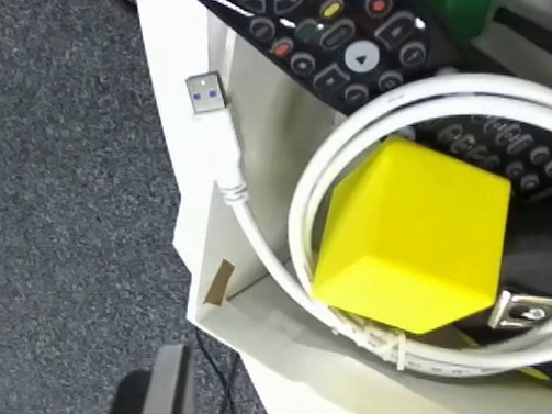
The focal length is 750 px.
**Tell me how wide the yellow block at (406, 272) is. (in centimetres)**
6 cm.

